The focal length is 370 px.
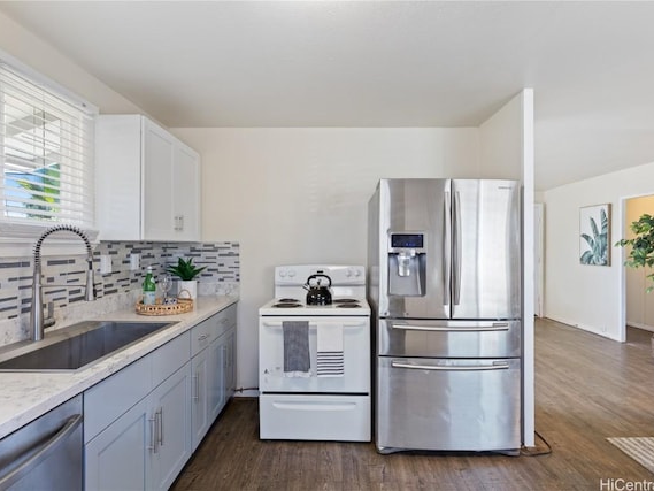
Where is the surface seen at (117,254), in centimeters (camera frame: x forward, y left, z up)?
(255, 146, -6)

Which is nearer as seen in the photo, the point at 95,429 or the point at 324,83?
the point at 95,429

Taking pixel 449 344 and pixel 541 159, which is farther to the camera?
pixel 541 159

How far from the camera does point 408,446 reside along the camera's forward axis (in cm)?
235

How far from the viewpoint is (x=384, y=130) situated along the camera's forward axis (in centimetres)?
325

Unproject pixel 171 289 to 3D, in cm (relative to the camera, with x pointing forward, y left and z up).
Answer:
(323, 137, -39)

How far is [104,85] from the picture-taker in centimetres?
239

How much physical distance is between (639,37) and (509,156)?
94 cm

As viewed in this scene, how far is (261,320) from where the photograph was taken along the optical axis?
250 cm

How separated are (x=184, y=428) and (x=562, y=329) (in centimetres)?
587

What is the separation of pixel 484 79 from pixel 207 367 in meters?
2.62

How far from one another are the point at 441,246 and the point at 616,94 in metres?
1.72

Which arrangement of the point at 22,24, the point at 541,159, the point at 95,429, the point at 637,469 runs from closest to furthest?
the point at 95,429, the point at 22,24, the point at 637,469, the point at 541,159

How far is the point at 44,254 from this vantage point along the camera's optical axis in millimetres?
1847

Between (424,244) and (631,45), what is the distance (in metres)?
1.50

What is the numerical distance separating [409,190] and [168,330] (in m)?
1.65

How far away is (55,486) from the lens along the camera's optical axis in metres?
1.12

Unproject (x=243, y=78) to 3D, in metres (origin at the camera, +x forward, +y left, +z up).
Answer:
(2.33, 0.53, 1.06)

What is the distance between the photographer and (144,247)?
2.89m

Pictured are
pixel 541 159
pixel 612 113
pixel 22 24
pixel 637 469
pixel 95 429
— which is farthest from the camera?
pixel 541 159

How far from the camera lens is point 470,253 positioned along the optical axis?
7.69 feet

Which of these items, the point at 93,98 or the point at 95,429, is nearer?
the point at 95,429

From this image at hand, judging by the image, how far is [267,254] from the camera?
3.28 m
